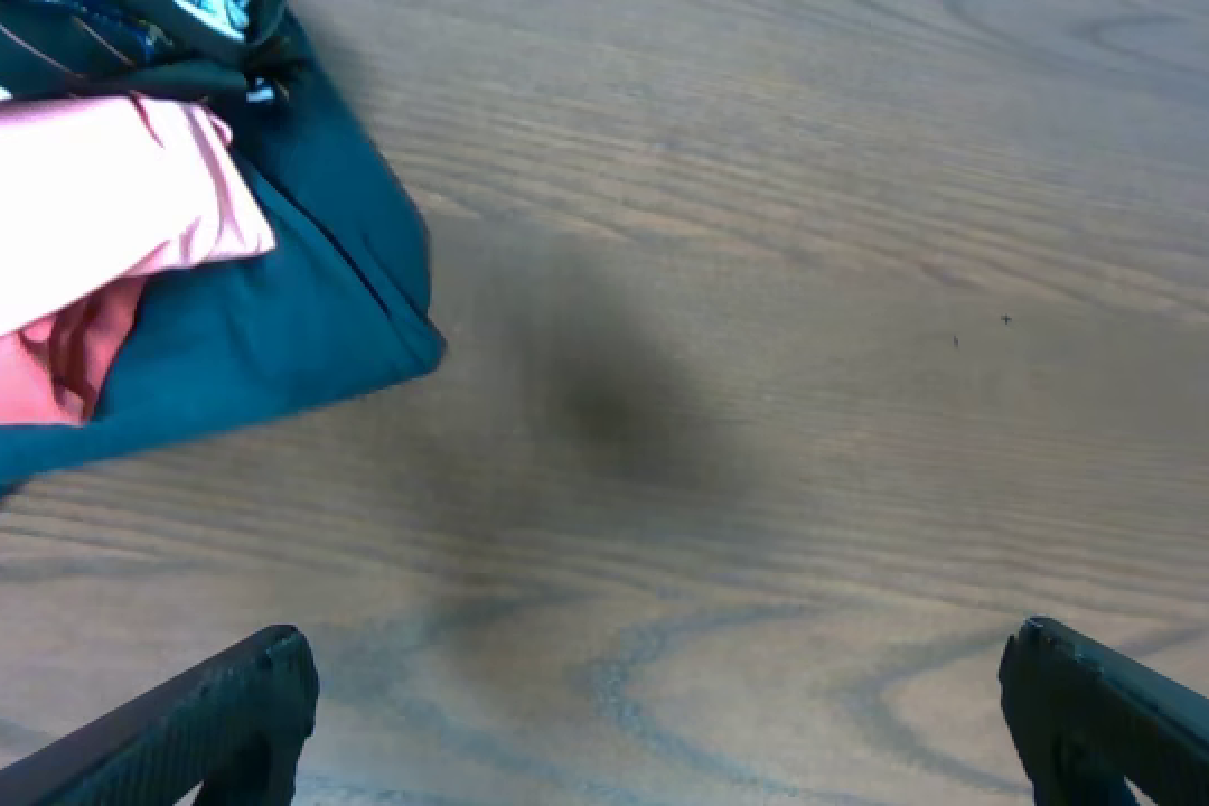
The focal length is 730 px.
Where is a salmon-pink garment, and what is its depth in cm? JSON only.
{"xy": [97, 193], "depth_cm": 21.8}
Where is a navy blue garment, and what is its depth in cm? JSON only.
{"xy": [285, 332], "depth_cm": 27.6}
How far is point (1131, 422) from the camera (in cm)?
39.2
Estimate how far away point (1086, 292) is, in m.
0.423
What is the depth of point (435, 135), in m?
0.384
